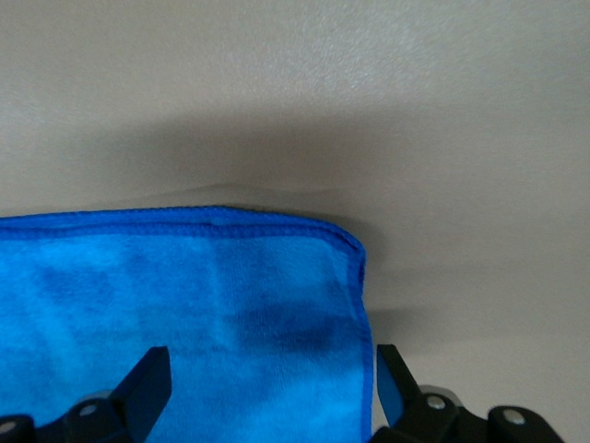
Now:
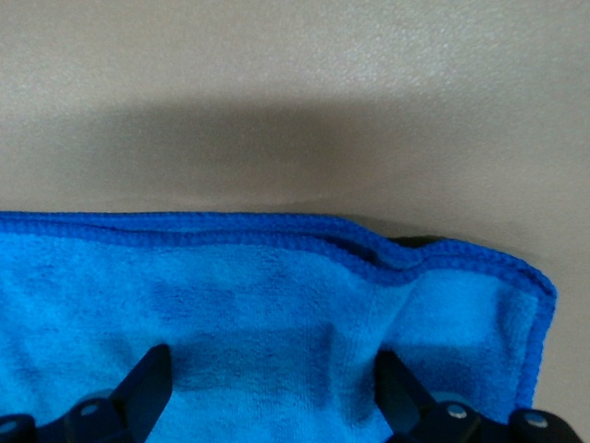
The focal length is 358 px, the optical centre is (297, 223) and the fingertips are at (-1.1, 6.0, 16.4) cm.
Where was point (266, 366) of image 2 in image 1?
[142, 331]
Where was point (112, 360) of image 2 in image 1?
[22, 336]
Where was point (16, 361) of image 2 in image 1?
out of view
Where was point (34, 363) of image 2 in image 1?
out of view
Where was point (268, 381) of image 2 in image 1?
[147, 343]
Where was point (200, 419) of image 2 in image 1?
[99, 380]
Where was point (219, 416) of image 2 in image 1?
[115, 377]
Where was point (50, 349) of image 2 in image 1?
out of view
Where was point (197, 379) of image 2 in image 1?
[91, 347]
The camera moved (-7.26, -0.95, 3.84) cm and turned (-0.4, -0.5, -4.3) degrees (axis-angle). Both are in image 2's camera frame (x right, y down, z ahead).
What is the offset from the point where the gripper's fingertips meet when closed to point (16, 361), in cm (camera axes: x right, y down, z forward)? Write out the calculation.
Match in image 1: out of view, so can't triangulate
Depth: about 15.0 cm
Right of the camera: about -11.9 cm
Down from the camera: about 5.9 cm
From the fingertips = (right, down, depth) - fingertips = (-11.9, 5.9, 15.0) - (-1.1, 6.0, 16.4) = (-10.8, -0.1, -1.4) cm
Between the fingers? no
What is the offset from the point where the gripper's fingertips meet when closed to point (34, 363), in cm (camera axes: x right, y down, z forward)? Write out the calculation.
Match in image 1: out of view, so can't triangulate
Depth: about 15.0 cm
Right of the camera: about -11.2 cm
Down from the camera: about 5.9 cm
From the fingertips = (right, down, depth) - fingertips = (-11.2, 5.9, 15.0) - (-1.1, 6.0, 16.4) = (-10.1, -0.1, -1.4) cm
Between the fingers? no
